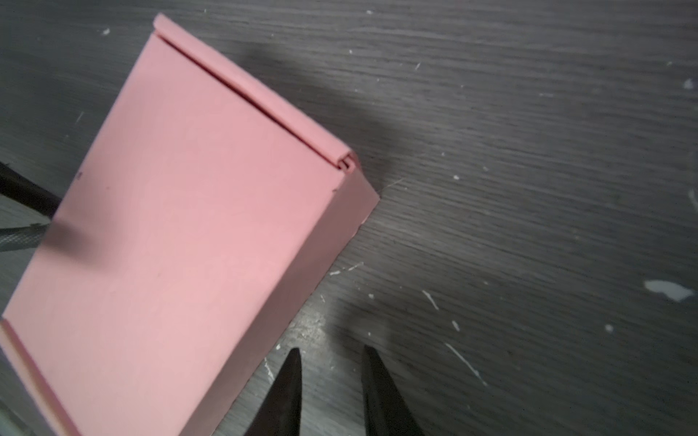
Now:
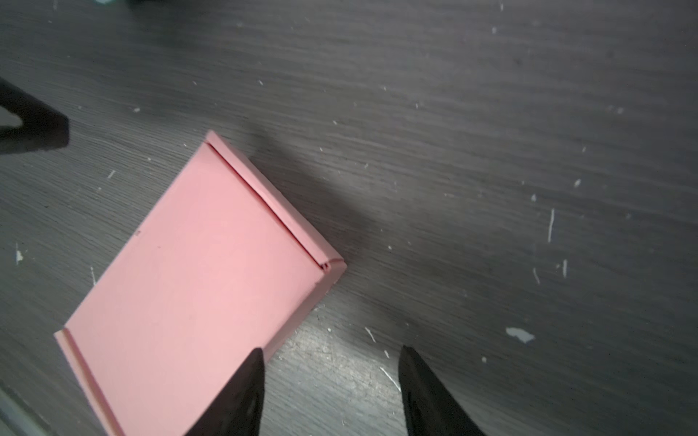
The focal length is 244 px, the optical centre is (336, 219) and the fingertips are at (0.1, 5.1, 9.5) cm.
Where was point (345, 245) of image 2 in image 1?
[389, 178]
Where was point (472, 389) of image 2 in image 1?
[590, 371]
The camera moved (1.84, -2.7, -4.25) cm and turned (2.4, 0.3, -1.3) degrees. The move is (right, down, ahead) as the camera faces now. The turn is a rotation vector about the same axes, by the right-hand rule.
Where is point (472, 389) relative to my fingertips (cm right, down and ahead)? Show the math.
Same point in image 1: (590, 371)
Lens distortion: small
Without the rotation = (590, 371) rotated by (-2.4, -0.3, 1.3) degrees = (591, 391)
Shift in x = 591 − 472 = 119 px
Pixels from centre = 591 − 336 = 255 px
Depth = (focal length × move right − pixels from centre × move ahead) / shift = (244 × 1.84 − 255 × (-4.25)) / 119 = (448.96 − (-1083.75)) / 119 = 1532.71 / 119 = 12.9 cm
Right of the camera ≈ 7.2 cm
Down from the camera ≈ 8.4 cm
Offset = (right, down, depth) − fingertips = (7.2, 8.4, 12.9) − (0.1, 5.1, 9.5) = (7.1, 3.3, 3.4) cm
Is that point where the fingertips would close? no
